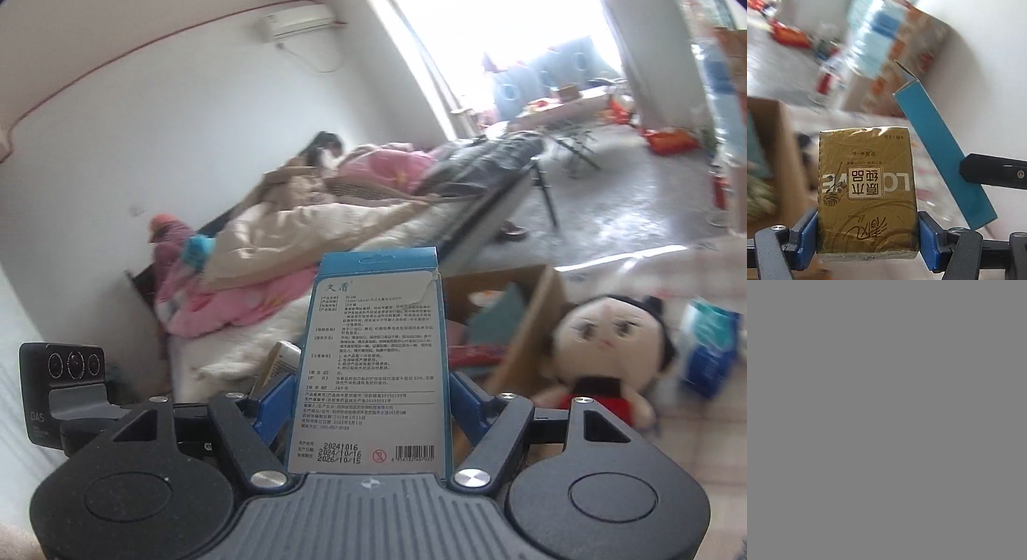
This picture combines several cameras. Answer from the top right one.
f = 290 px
Give your best guess for how wide the gold tissue pack at (x=866, y=191) is. Report lengths in centimeters.
4.2
What's your best estimate of how long the gold tissue pack at (x=866, y=191) is? Report lengths in centimeters.
6.0
how far between the open carton at (x=788, y=164) and the gold tissue pack at (x=866, y=191)
Report lengths in centimeters.
32.5
Say which is more distant from the camera: the gold tissue pack at (x=866, y=191) or the open carton at (x=788, y=164).
open carton
